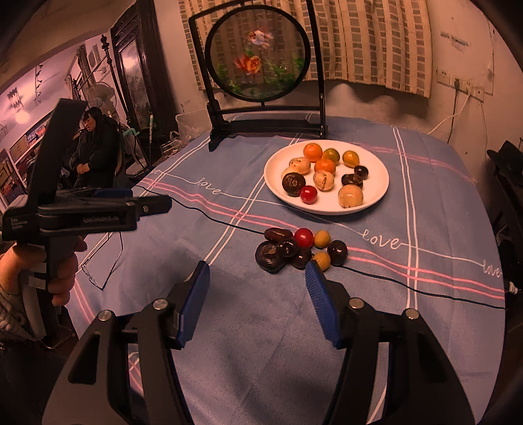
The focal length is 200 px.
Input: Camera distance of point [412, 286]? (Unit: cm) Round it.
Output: 20 cm
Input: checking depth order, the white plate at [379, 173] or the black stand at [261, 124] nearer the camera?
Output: the white plate
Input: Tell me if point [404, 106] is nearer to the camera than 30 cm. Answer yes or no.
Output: no
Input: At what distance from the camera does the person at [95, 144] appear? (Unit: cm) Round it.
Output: 126 cm
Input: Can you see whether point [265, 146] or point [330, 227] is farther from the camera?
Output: point [265, 146]
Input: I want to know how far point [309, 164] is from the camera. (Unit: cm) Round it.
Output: 40 cm
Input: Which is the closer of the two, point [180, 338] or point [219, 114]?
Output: point [180, 338]
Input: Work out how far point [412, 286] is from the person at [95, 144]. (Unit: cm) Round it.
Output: 209 cm
